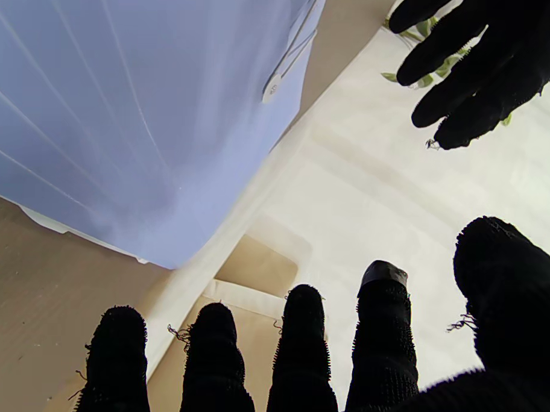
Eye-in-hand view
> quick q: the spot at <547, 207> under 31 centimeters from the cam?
no
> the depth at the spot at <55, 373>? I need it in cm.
approx. 36.4 centimeters
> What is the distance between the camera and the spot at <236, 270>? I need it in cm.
approx. 56.2 centimeters
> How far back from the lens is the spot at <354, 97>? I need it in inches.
approx. 29.3 inches
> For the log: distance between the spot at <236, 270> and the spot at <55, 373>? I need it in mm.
approx. 274 millimeters
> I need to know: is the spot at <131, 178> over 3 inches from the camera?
yes
